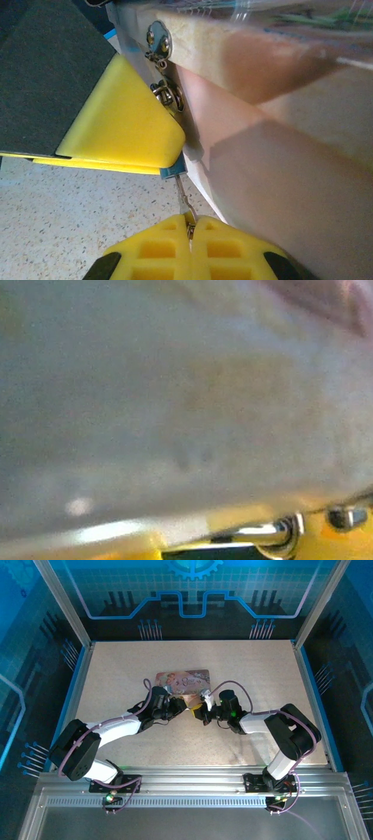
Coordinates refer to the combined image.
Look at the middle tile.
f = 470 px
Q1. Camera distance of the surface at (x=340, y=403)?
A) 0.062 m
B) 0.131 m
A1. A

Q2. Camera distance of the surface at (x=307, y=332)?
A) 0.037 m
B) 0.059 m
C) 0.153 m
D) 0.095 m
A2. B

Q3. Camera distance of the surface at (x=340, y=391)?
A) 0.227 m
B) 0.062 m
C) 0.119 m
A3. B

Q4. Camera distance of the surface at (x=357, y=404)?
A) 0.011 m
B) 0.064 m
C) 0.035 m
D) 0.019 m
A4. B

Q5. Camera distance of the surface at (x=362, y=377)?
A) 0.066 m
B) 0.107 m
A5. A

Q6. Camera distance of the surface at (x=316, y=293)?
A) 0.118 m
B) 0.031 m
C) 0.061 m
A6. C

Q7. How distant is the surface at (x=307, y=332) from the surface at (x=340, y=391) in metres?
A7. 0.010 m

